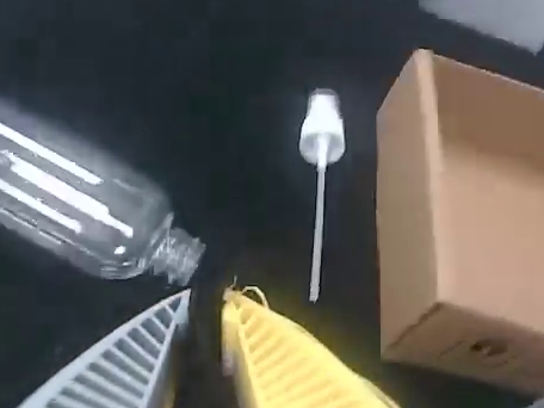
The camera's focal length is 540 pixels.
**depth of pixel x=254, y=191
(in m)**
0.261 m.

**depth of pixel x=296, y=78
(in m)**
0.320 m.

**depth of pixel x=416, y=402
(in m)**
0.223 m.

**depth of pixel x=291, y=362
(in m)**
0.107 m.

